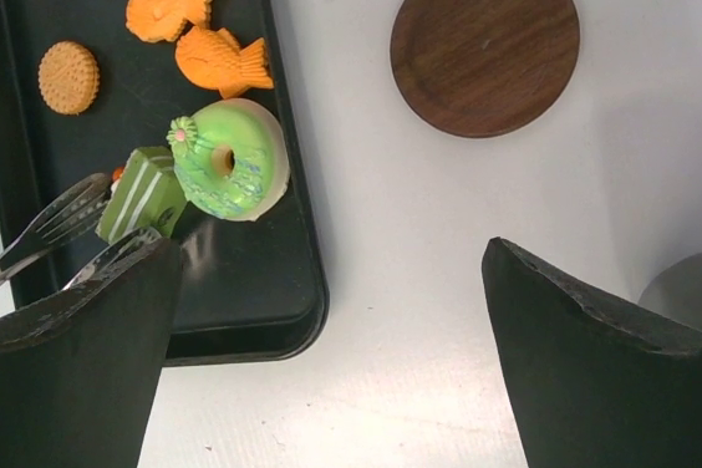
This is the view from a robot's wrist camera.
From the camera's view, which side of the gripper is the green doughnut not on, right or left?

right

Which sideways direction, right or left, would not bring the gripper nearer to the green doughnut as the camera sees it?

right

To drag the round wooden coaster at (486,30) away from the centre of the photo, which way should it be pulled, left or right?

right

